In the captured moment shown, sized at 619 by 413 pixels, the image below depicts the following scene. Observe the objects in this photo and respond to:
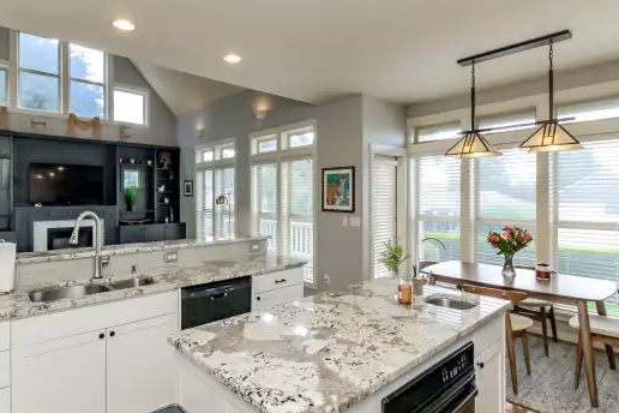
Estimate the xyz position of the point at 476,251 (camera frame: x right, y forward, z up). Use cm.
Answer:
(211, 470, -57)

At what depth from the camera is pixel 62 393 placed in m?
1.98

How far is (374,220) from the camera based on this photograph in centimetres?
486

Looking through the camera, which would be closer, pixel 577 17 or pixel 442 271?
pixel 577 17

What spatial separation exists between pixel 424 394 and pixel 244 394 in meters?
0.67

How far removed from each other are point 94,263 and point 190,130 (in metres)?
5.80

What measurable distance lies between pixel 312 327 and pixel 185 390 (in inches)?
22.9

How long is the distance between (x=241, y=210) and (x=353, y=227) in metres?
2.48

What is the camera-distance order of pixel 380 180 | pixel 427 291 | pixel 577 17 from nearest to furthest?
pixel 427 291, pixel 577 17, pixel 380 180

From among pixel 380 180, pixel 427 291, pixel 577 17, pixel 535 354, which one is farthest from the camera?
pixel 380 180

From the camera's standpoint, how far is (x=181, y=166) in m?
8.31

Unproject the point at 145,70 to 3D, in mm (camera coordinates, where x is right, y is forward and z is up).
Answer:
(-3453, 7668, 2867)

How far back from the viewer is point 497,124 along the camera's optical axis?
4.62 meters

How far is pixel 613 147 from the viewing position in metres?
3.76

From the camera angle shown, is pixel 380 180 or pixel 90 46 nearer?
pixel 90 46

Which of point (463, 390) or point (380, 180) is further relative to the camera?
point (380, 180)

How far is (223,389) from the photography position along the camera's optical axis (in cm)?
124

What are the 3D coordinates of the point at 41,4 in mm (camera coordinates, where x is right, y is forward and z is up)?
(-1822, 2458, 1373)

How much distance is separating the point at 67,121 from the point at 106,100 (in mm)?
890

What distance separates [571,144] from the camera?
302 cm

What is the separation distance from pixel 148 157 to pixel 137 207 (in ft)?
3.64

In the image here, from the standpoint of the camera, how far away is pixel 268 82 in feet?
14.0

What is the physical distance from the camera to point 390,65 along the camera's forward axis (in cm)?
377
